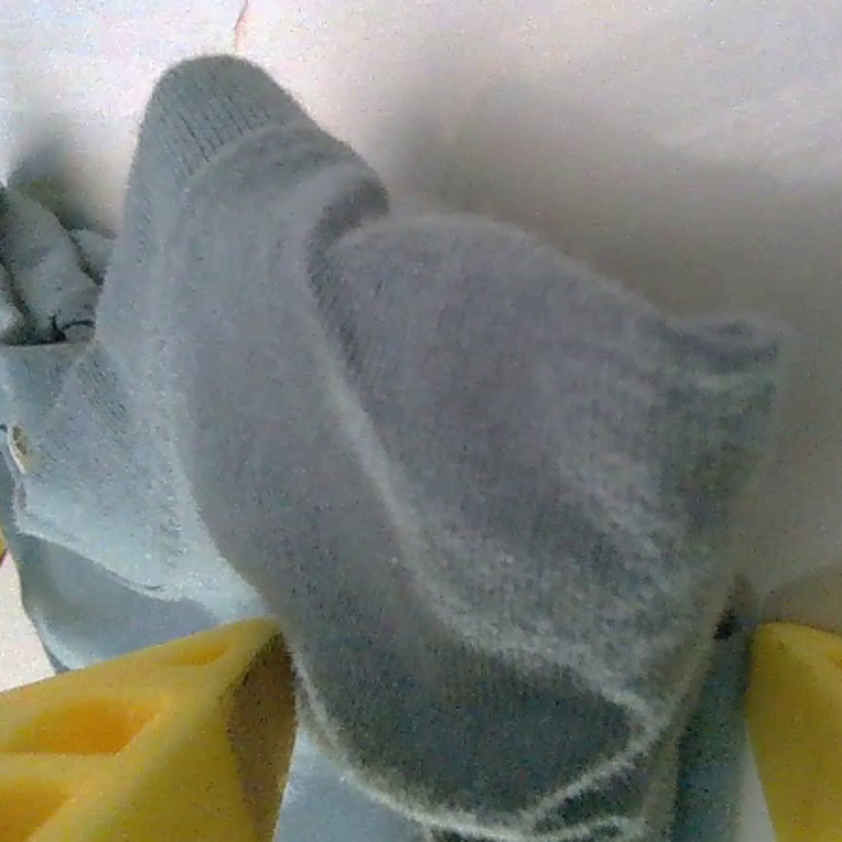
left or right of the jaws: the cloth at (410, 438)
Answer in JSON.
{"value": "left"}
